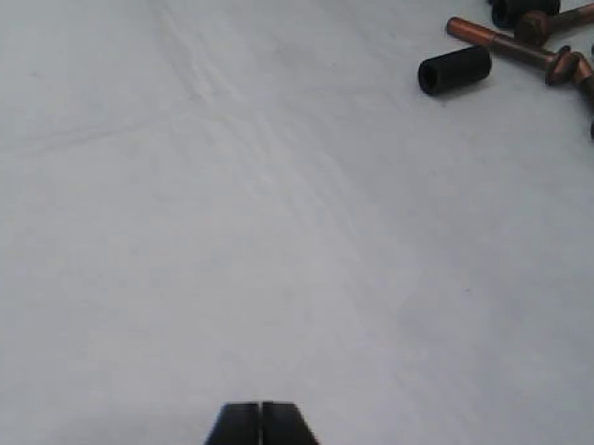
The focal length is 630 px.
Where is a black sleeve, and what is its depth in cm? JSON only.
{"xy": [454, 70], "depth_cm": 33.0}
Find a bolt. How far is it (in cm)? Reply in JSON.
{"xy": [512, 50], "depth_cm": 35.6}
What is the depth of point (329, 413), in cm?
22.0
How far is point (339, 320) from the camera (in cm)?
24.4
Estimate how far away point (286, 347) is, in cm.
23.5
